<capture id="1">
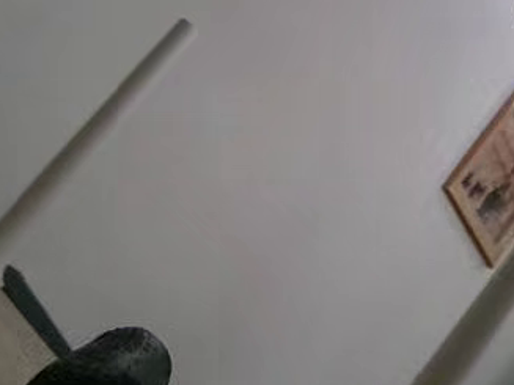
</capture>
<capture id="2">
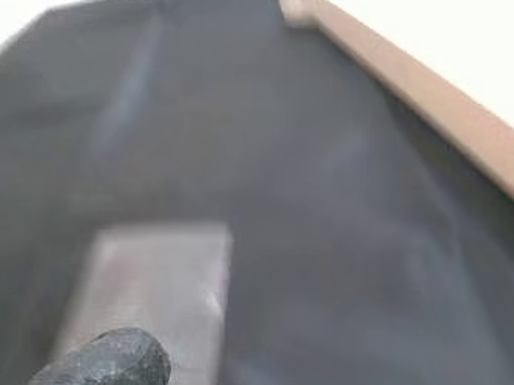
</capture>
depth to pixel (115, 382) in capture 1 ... 8 cm
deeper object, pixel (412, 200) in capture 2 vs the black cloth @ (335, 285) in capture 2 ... Pixel (412, 200) in capture 2
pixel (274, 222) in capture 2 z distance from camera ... 30 cm
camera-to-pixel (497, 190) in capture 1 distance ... 128 cm
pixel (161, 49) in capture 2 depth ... 58 cm
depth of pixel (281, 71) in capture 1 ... 89 cm
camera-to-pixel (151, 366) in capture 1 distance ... 9 cm
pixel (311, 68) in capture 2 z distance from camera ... 47 cm
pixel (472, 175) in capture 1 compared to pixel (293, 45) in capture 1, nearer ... Pixel (293, 45) in capture 1
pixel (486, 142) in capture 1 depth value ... 121 cm
